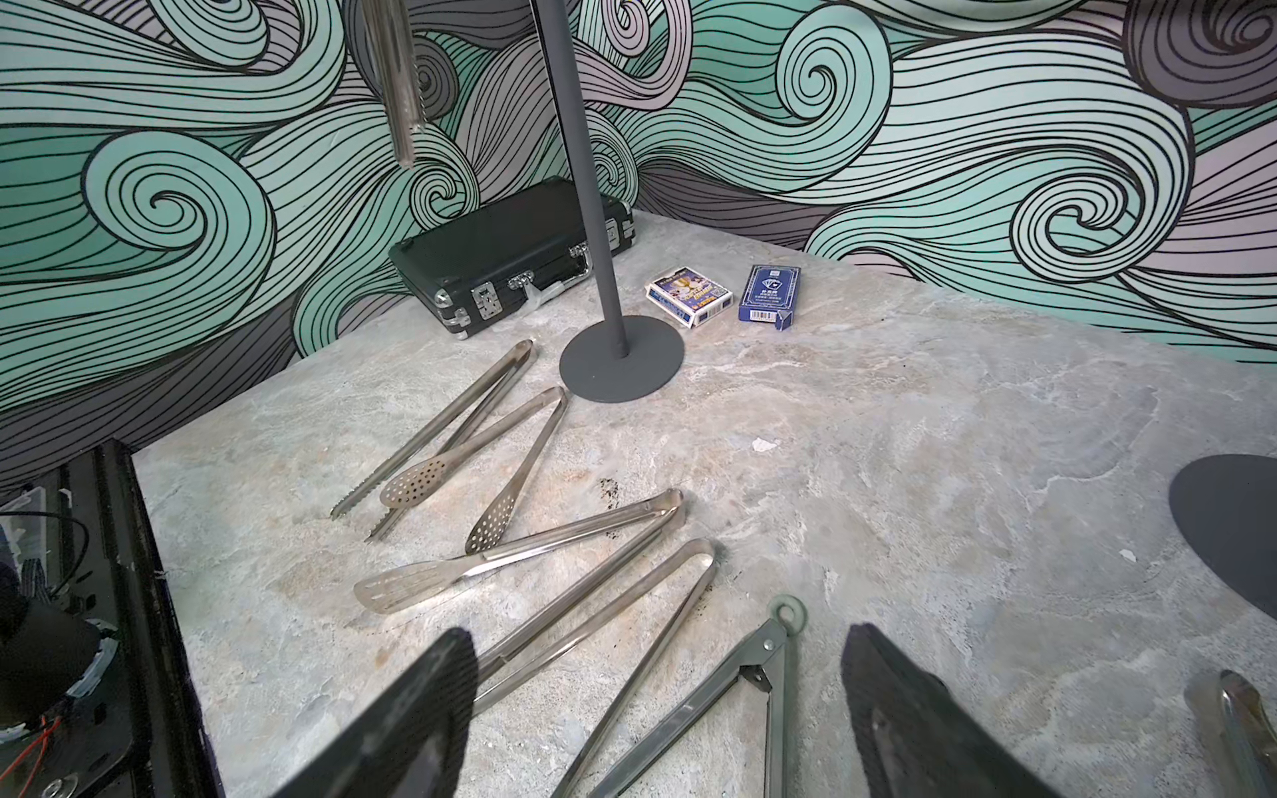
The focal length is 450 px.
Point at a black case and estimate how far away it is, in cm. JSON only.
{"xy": [467, 267], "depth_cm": 57.4}
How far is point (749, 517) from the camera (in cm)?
36.2
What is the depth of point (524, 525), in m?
0.382
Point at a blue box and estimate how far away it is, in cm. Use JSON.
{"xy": [769, 300], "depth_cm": 53.4}
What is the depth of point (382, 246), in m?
0.668
